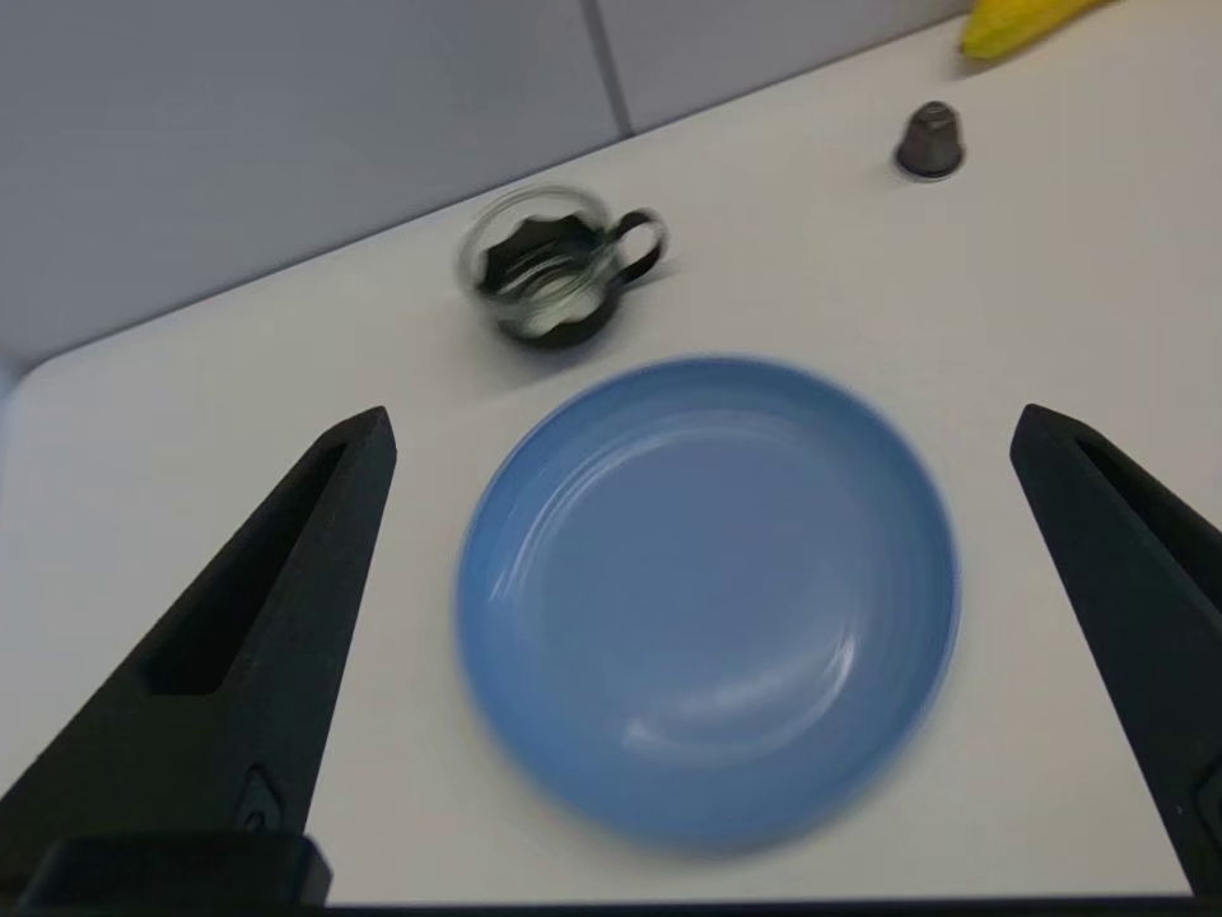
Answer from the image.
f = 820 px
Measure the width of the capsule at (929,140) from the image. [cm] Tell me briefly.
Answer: Measured across, the capsule at (929,140) comes to 3.5 cm.
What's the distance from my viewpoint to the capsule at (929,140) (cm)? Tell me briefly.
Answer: The distance between the lens and the capsule at (929,140) is 40.8 cm.
